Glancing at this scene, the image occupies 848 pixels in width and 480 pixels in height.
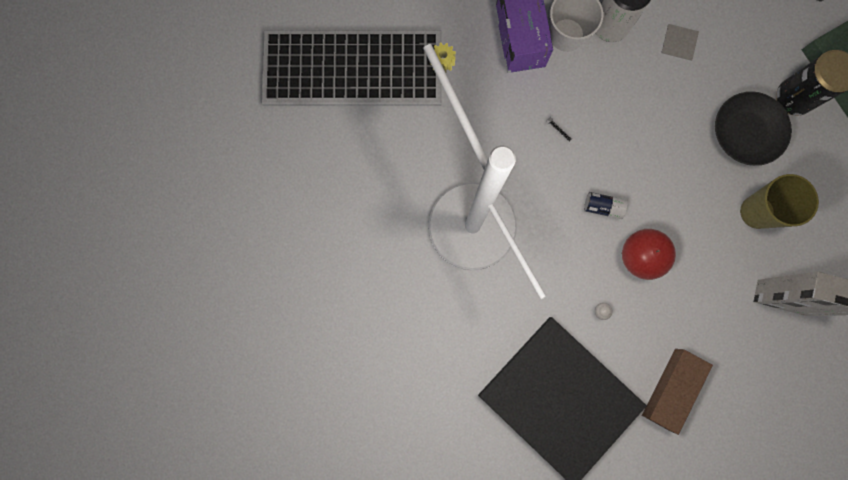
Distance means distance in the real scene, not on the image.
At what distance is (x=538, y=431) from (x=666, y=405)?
0.650ft

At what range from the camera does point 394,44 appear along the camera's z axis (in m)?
1.119

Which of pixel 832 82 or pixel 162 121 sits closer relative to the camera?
pixel 832 82

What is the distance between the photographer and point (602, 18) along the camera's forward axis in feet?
3.461

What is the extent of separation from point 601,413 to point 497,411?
6.33 inches

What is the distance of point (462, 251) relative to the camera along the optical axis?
1073 millimetres

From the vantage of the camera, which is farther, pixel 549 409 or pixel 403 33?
pixel 403 33

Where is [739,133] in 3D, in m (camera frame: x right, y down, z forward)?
(0.524, -0.177, 1.105)

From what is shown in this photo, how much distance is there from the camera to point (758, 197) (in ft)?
3.334

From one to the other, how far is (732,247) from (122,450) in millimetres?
1031

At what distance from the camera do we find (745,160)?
1.087 meters

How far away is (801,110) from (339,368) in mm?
858

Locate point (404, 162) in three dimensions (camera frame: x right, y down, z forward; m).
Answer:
(-0.032, -0.129, 1.107)

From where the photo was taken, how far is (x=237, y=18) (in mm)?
1141

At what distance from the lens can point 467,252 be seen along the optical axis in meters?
1.073

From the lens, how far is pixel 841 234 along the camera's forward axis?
1086 mm
